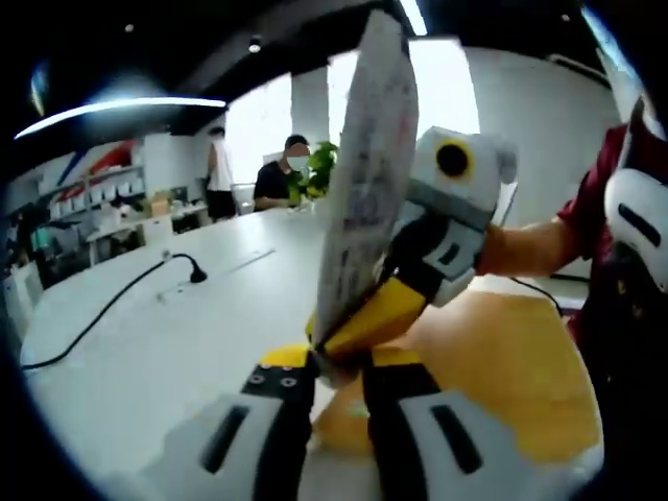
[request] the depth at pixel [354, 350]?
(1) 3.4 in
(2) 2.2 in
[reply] 1
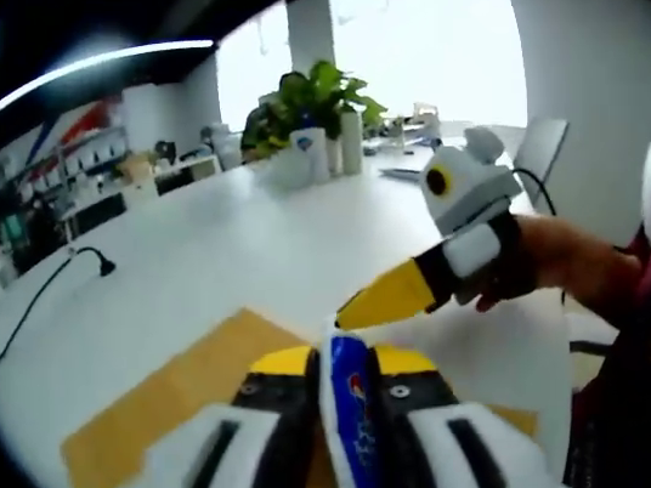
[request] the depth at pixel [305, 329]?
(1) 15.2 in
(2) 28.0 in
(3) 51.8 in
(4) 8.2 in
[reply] 4
